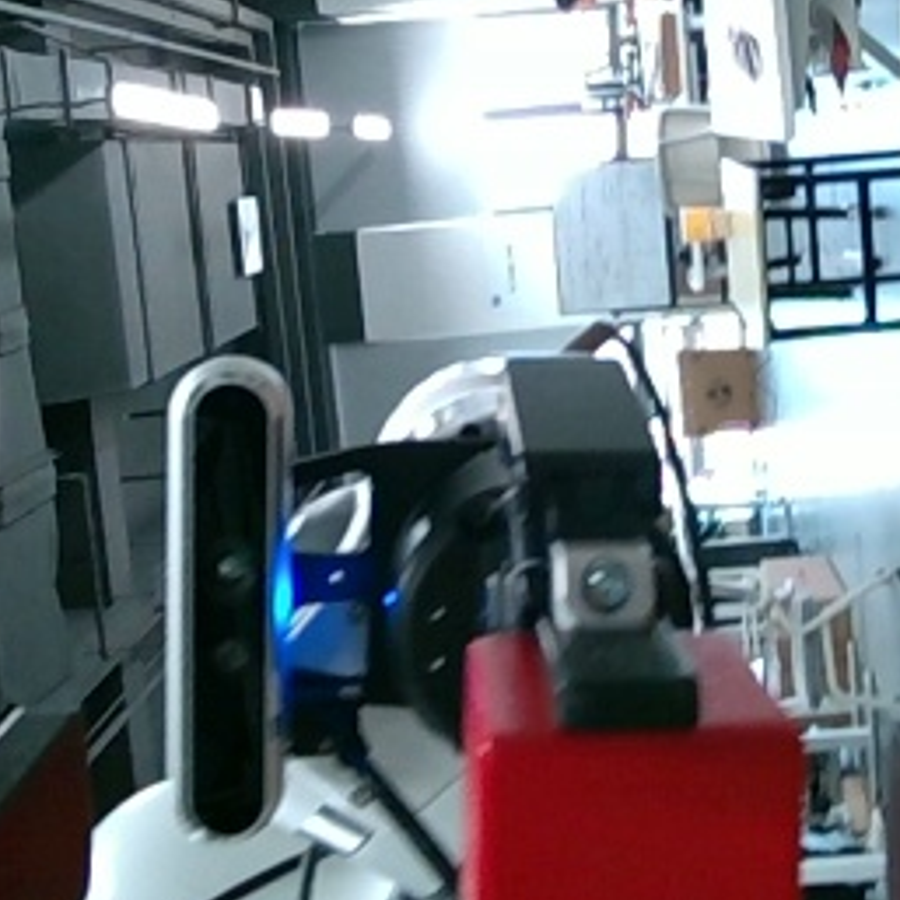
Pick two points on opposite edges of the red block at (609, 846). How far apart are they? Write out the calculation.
Real size ≈ 5.0 cm
Opposite edges: (467, 844), (800, 850)
Apparent size = √((800 − 467)² + (850 − 844)²) = 333 px
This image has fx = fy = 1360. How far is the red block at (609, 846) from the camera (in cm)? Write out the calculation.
Depth = focal length × real size / apparent size = 1360 × 5.0 / 333 = 20.4 cm
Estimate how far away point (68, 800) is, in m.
0.145
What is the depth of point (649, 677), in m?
0.204
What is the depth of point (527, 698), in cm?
21.2
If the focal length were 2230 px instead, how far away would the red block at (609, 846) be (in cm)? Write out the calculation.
Depth = focal length × real size / apparent size = 2230 × 5.0 / 333 = 33.5 cm
